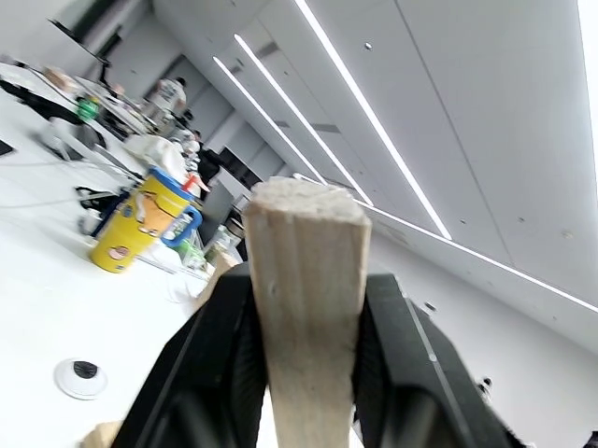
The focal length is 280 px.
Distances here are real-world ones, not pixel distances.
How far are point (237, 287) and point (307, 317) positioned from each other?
0.77 inches

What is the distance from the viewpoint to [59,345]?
33.3 cm

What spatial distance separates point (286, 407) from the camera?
82 mm

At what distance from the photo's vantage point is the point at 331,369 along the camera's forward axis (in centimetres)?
7.4

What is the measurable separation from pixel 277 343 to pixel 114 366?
1.312 ft

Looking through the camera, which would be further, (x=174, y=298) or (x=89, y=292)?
(x=174, y=298)

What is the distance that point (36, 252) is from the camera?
0.435 meters

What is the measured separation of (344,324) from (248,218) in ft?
0.110

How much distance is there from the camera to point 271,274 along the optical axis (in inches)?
2.53

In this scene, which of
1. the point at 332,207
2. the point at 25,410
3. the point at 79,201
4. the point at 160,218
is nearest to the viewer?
the point at 332,207

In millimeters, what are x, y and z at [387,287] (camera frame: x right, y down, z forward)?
(20, 11, 70)

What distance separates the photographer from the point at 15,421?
0.238 metres

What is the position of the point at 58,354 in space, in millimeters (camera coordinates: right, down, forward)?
(-283, 125, 323)

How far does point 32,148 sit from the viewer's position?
2.359 ft

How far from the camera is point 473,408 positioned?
0.047m

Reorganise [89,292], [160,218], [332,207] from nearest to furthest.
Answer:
[332,207]
[89,292]
[160,218]

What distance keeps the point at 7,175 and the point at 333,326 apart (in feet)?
2.522

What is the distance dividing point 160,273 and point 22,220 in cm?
26.4

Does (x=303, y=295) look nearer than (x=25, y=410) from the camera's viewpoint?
Yes

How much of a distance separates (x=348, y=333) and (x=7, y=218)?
617mm

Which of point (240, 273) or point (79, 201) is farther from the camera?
point (79, 201)

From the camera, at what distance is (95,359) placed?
353 mm

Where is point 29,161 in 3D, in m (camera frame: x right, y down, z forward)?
(-0.647, -0.197, 0.659)
